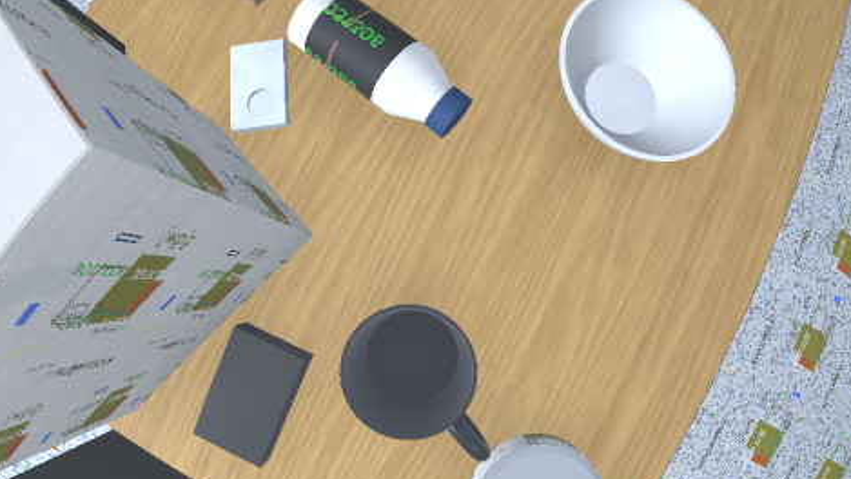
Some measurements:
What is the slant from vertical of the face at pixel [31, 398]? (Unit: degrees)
About 0 deg.
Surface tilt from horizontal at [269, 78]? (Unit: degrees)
About 1 deg.
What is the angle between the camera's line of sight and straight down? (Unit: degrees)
About 4 deg.
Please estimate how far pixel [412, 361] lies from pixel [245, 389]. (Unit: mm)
About 105 mm.
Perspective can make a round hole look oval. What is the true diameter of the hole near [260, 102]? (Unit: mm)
About 19 mm.
